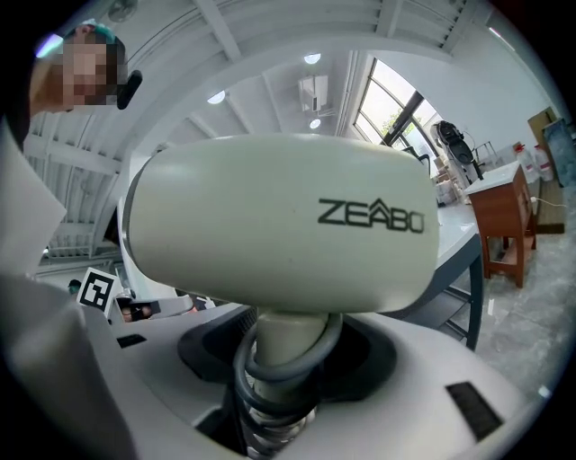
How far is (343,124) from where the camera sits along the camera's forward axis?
5.415 meters

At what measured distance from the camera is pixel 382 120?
11.936 feet

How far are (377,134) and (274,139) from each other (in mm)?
7027

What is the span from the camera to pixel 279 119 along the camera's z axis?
5.126 meters

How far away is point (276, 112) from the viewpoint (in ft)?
15.491

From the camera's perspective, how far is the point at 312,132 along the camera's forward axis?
646.9 cm

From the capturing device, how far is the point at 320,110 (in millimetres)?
4887

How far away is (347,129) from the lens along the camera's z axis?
5.644 metres

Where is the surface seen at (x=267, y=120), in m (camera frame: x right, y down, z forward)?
(-0.920, -4.929, 4.961)

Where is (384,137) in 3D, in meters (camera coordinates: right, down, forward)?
(3.816, -3.790, 4.051)

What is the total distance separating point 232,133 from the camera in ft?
15.734

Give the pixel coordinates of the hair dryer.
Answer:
(279, 221)
